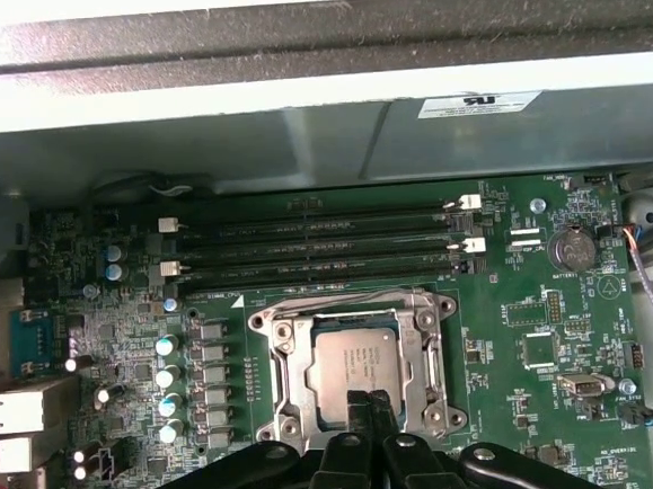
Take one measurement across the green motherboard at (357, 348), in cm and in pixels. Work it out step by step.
Actual size ~ 30.6 cm
Endpoints: (11, 369), (635, 332)
Apparent size = sqrt((635 - 11)**2 + (369 - 332)**2) = 625 px
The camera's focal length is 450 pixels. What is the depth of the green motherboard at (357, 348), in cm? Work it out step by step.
Depth = focal length * actual size / apparent size = 450 * 30.6 / 625 = 22.0 cm
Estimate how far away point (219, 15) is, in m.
0.076
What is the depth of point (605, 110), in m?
0.140
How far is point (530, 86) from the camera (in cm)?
7.9
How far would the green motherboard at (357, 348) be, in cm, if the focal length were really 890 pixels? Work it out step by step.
Depth = focal length * actual size / apparent size = 890 * 30.6 / 625 = 43.6 cm
